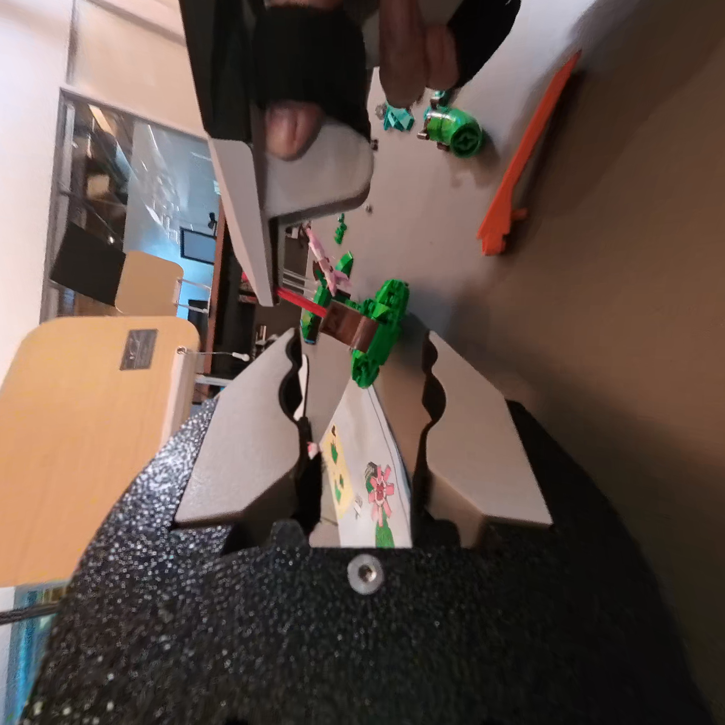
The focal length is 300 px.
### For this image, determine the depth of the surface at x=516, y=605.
~0.046 m.

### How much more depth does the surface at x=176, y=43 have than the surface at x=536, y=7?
~3.152 m.

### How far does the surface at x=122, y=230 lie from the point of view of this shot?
~3.261 m.

